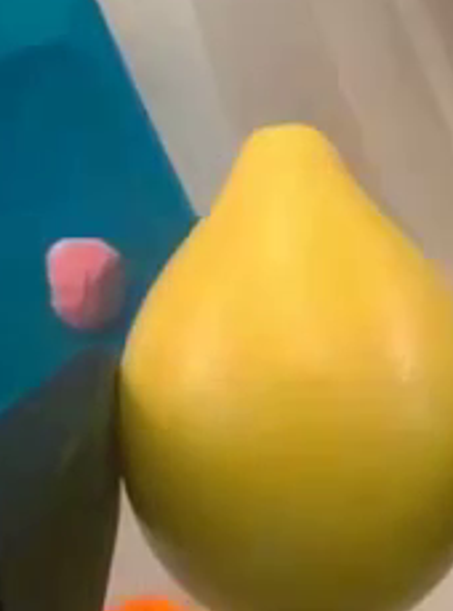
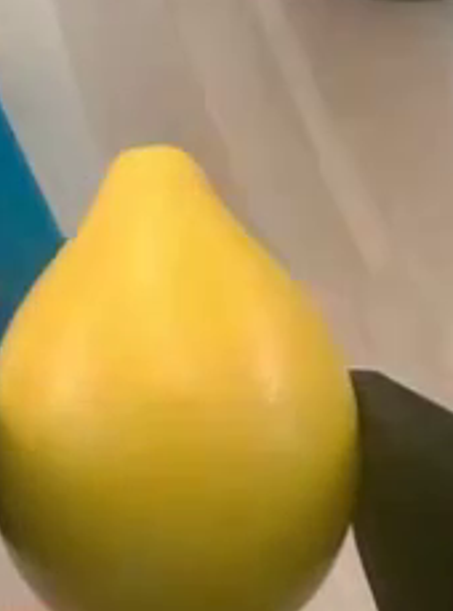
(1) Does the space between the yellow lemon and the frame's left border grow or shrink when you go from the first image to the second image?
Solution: Shrink
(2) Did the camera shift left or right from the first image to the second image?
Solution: Right
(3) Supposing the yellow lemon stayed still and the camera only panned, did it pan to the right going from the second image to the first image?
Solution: No
